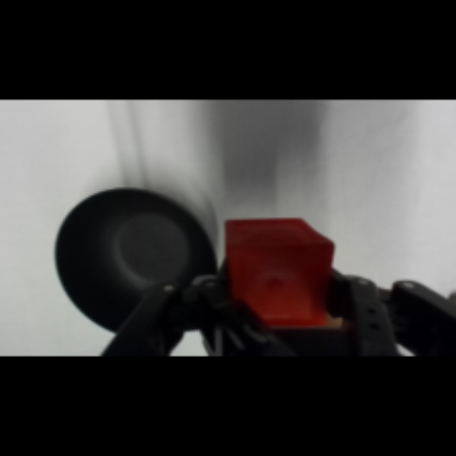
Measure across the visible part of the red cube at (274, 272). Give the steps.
Real span ≈ 5.2 cm
Edges: (229, 272), (328, 272)
Span in pixels = 328 − 229 = 99 px
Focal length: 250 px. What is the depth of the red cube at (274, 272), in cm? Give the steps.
Depth = focal length × real span ÷ span in pixels = 250 × 5.2 ÷ 99 = 13.1 cm
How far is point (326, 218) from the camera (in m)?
0.30
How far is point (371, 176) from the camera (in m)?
0.28
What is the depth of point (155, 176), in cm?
29.4
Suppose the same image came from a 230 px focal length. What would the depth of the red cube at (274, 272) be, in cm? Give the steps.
Depth = focal length × real span ÷ span in pixels = 230 × 5.2 ÷ 99 = 12.1 cm
